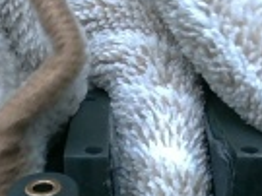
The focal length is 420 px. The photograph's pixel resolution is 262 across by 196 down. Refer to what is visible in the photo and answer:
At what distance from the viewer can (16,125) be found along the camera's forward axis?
0.087 meters

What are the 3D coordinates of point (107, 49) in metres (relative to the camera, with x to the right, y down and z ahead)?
(-0.005, -0.011, 0.099)

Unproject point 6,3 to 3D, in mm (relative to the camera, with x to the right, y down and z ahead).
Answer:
(-28, -21, 97)

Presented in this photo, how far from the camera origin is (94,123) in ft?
0.293

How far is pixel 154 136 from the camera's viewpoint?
9.0 centimetres

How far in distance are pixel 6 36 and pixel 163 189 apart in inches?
1.97

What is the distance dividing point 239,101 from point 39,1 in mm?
48

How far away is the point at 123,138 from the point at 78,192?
0.077ft

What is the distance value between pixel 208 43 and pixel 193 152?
0.023m

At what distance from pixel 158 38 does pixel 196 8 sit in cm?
1.3

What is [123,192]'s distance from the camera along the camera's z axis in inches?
3.43

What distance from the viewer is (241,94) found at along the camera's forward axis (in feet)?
0.282

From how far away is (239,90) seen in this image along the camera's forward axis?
0.283ft

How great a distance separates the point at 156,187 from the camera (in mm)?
85

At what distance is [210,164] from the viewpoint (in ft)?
0.295

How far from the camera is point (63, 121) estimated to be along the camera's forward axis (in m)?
0.095

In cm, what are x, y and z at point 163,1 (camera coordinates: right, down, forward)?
(0.7, -2.1, 9.3)
